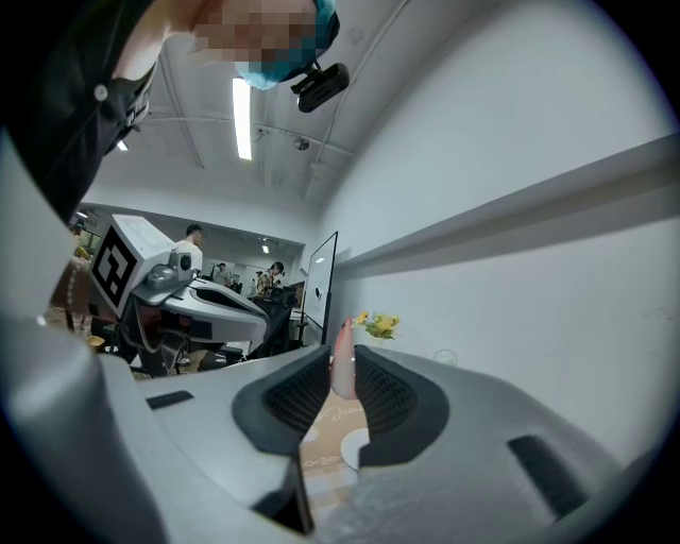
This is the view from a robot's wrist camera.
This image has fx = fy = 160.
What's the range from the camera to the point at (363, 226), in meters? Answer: 1.352 m
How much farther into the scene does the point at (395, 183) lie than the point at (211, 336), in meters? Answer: 0.895 m
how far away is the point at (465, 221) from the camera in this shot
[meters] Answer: 0.584 m
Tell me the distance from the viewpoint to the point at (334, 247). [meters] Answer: 1.491 m
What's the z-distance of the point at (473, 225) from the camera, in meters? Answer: 0.599 m
